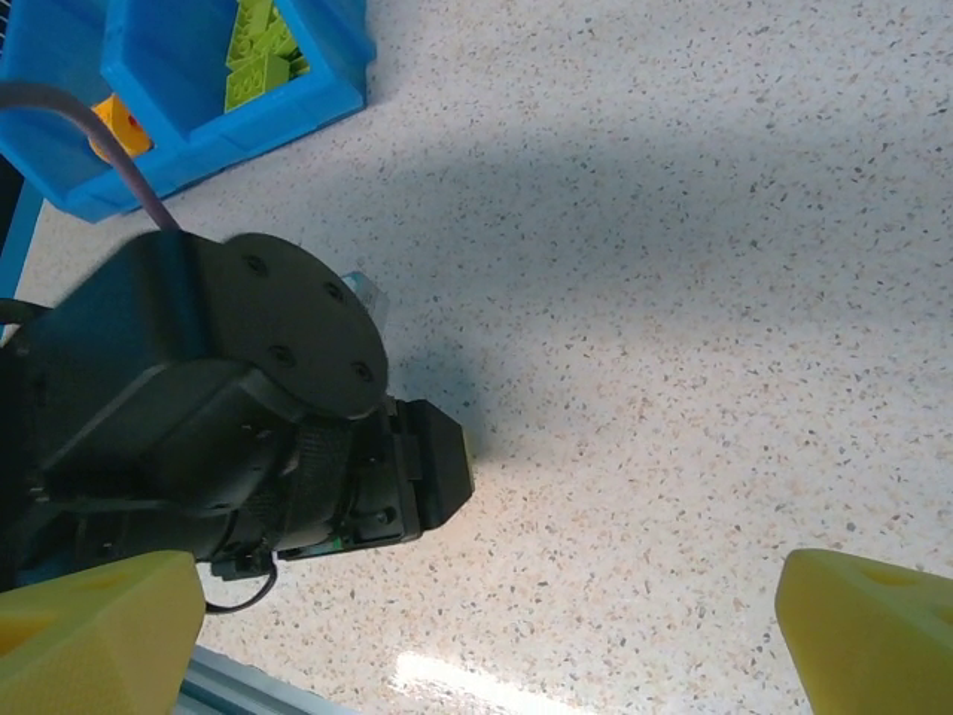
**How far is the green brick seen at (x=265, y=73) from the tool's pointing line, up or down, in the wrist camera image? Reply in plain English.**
Seen from the wrist camera, the green brick seen at (x=265, y=73) sits off the gripper axis vertically, at 7.5 cm up.

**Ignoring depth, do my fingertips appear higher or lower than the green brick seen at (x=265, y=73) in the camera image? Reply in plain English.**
The fingertips are lower in the camera image.

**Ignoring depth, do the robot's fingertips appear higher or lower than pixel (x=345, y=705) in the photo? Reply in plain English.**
In the photo, the robot's fingertips appear higher than pixel (x=345, y=705).

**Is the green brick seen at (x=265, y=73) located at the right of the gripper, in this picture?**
No.

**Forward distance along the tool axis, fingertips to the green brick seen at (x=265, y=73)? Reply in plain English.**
Counting only the direction the gripper points, the green brick seen at (x=265, y=73) is ahead of the jaw tips by 41.2 cm.

